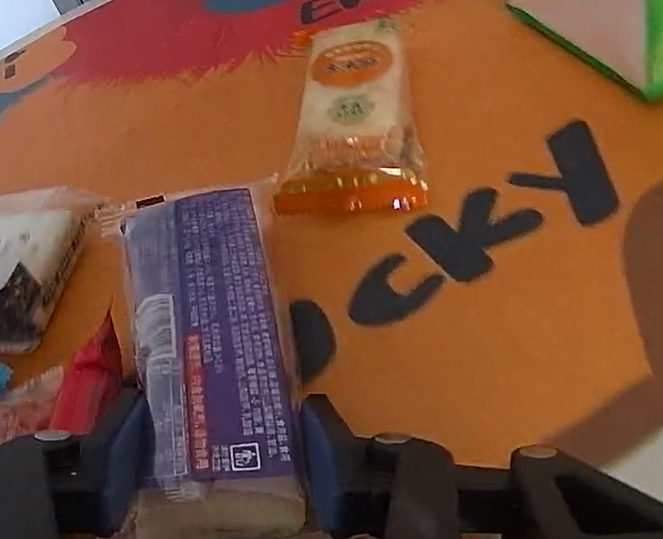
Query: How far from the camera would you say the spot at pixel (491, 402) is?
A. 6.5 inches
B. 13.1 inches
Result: A
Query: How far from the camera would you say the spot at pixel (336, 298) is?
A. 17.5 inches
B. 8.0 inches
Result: B
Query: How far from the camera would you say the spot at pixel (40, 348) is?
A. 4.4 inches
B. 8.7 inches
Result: B
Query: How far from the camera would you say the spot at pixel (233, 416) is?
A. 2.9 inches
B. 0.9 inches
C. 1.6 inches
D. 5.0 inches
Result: D
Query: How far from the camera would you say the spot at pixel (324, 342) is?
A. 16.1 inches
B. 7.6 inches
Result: B
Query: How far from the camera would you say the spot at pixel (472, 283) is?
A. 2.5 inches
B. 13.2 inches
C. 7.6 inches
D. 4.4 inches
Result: C
